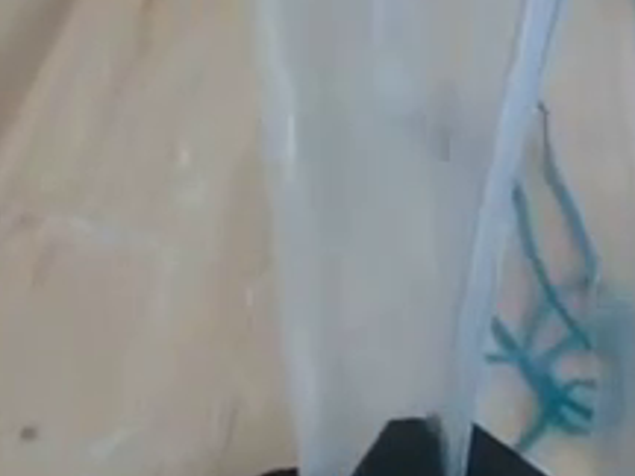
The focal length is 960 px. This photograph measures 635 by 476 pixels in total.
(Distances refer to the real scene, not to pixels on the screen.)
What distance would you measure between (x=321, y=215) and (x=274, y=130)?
0.024 metres

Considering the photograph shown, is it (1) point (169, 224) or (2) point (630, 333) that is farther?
(2) point (630, 333)

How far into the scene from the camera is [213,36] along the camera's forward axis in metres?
0.237

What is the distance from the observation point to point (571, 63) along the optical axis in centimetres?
33.0

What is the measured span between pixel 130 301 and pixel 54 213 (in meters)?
0.024

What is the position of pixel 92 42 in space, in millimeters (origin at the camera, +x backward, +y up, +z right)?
(-215, 42, -49)

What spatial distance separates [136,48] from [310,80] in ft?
0.159

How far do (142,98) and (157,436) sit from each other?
0.248 feet

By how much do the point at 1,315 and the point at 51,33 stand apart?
6.4 cm

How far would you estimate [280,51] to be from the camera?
24.9 cm

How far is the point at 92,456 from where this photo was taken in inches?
7.28

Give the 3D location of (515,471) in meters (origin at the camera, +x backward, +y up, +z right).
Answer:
(-0.088, -0.022, 0.019)

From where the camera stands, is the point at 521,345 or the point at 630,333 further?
the point at 630,333

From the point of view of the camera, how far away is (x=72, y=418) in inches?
7.28

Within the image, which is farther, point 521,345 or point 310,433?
point 521,345

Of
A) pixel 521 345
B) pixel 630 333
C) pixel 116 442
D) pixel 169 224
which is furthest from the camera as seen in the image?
pixel 630 333

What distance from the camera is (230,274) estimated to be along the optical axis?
0.218 meters

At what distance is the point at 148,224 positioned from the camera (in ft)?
0.687

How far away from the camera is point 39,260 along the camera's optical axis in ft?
0.628

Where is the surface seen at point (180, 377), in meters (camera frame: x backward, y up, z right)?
(-0.202, -0.030, -0.029)

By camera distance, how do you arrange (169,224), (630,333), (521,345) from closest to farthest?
(169,224), (521,345), (630,333)

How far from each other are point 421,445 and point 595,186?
0.792 feet

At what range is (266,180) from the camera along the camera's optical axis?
233mm
